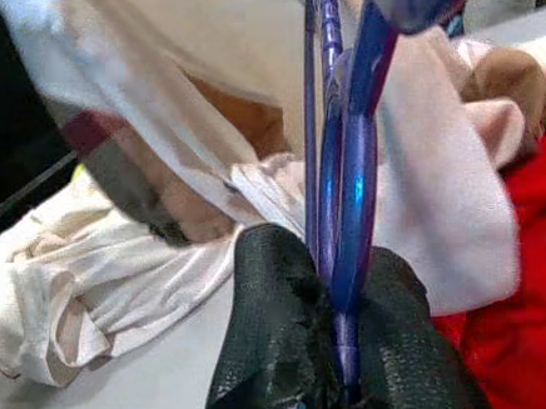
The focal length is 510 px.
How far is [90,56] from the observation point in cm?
21.8

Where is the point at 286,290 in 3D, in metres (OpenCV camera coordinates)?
(0.002, 0.012, 0.071)

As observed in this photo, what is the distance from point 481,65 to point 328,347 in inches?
10.76

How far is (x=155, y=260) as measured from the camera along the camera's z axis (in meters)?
0.421

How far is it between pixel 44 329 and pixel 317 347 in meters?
0.398

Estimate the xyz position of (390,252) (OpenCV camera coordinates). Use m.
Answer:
(0.021, 0.009, 0.089)

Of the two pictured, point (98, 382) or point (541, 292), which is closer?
point (541, 292)

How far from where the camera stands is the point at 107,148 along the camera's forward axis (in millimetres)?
279

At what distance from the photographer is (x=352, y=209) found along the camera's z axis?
6.6cm

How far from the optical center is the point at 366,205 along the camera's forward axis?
0.066 meters

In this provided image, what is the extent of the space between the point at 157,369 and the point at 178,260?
97 mm

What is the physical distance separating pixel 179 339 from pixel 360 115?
1.115 feet

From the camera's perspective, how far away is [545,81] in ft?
0.946

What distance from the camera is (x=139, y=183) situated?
11.38 inches

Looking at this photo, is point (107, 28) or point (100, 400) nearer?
point (107, 28)

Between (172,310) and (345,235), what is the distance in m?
0.367

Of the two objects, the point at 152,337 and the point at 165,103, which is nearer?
the point at 165,103

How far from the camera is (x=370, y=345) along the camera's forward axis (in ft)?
0.212

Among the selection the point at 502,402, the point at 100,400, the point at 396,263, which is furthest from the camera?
the point at 100,400

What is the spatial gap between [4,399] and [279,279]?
450 mm

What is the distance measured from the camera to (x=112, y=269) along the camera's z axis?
1.366ft

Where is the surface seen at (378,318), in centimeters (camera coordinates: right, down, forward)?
(1.4, 1.5, 6.8)

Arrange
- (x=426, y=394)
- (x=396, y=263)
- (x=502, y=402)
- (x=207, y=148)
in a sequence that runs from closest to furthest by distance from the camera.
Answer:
(x=426, y=394) → (x=396, y=263) → (x=502, y=402) → (x=207, y=148)
